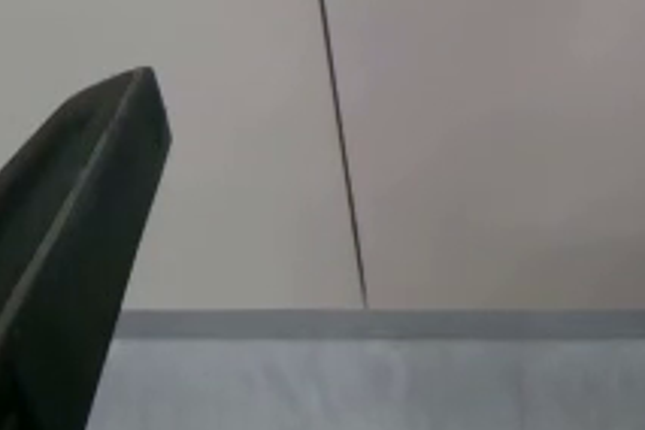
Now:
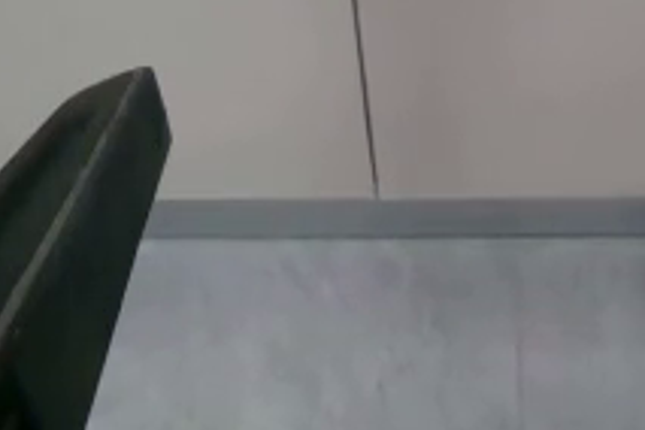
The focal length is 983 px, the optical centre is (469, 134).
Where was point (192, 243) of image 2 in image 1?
[165, 343]
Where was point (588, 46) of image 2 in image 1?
[605, 155]
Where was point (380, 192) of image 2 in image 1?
[368, 302]
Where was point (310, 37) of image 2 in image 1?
[287, 145]
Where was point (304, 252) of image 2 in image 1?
[287, 351]
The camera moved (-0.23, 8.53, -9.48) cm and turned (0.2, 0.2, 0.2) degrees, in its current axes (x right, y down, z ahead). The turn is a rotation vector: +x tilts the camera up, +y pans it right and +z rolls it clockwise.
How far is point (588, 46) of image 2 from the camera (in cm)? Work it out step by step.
Same point in image 1: (605, 155)
Lens distortion: small
With the camera's turn undone = (605, 155) rotated by (-0.2, -0.2, -0.2) degrees = (602, 158)
Disparity in y = 158 - 46 = 112 px
Pixels from centre = 158 - 134 = 24 px
Depth = (focal length * move down - pixels from centre * move ahead) / disparity = (983 * 8.53 - 24 * (-9.48)) / 112 = (8384.99 - (-227.52)) / 112 = 8612.51 / 112 = 76.9 cm
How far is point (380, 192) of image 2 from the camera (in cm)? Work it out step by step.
Same point in image 1: (368, 302)
Lens distortion: small
With the camera's turn undone = (368, 302) rotated by (-0.2, -0.2, -0.2) degrees = (365, 306)
Disparity in y = 306 - 192 = 114 px
Pixels from centre = 306 - 134 = 172 px
Depth = (focal length * move down - pixels from centre * move ahead) / disparity = (983 * 8.53 - 172 * (-9.48)) / 114 = (8384.99 - (-1630.56)) / 114 = 10015.55 / 114 = 87.9 cm
